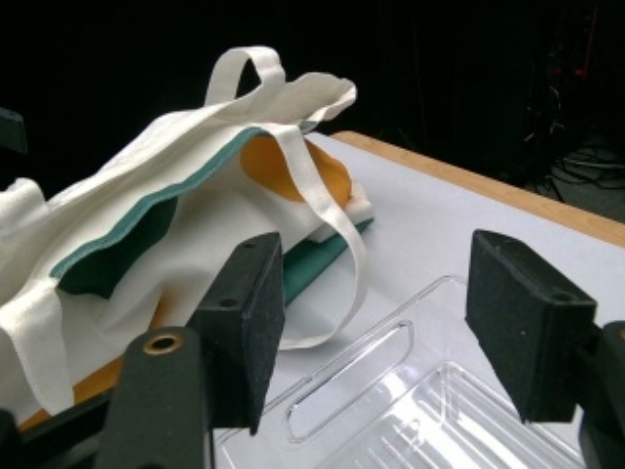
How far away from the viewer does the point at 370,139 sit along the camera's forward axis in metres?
0.650

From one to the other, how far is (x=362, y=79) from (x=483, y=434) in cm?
139.4

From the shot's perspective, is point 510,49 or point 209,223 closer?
point 209,223

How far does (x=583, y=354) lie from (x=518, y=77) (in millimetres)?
1559

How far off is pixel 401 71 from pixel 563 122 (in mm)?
833

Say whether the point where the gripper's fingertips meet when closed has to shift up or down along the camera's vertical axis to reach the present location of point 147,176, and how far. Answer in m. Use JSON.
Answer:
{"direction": "up", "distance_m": 0.038}

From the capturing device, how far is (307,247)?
0.391 metres

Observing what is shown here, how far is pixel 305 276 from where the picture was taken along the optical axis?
36.7 centimetres

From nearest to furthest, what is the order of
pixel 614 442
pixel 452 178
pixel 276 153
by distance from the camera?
pixel 614 442 → pixel 276 153 → pixel 452 178

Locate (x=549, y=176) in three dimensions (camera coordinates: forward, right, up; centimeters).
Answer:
(163.2, 95.0, 23.1)

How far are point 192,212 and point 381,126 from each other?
4.598 feet

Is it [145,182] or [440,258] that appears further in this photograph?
[440,258]

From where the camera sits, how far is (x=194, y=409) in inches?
2.11

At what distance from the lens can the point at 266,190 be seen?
0.330m

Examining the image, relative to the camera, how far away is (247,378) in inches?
2.84

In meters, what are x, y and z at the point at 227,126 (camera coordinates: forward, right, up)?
(0.271, -0.053, 0.068)

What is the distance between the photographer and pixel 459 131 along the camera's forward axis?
161.8 cm

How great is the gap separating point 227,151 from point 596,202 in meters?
1.651

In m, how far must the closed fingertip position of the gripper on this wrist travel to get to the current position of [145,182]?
0.166

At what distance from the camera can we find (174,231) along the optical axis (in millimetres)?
271

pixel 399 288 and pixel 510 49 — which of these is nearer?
pixel 399 288

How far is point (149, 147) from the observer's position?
247mm

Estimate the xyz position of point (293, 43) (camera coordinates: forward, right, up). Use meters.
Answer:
(1.261, -0.053, 0.565)

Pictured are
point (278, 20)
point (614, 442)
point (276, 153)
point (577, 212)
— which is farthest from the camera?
point (278, 20)

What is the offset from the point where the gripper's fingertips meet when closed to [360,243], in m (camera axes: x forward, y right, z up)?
(0.167, 0.015, 0.001)

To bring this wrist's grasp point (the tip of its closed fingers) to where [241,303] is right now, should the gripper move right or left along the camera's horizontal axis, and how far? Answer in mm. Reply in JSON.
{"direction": "left", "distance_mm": 28}

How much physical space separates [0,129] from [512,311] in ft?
1.082
